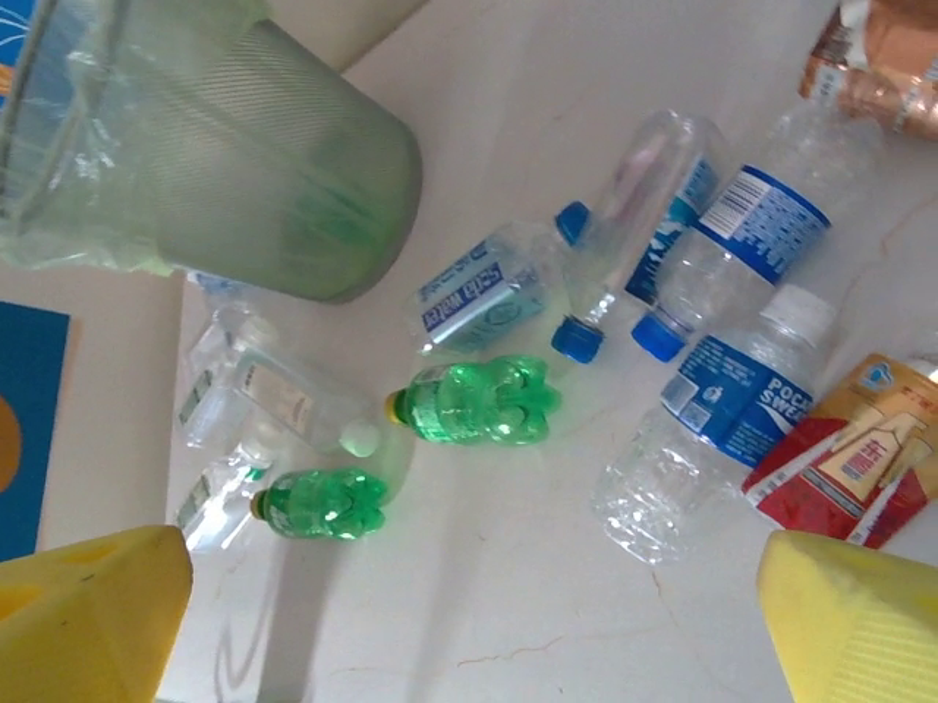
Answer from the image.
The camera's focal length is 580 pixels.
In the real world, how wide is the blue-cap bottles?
5.4 cm

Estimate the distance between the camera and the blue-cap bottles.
30.1 cm

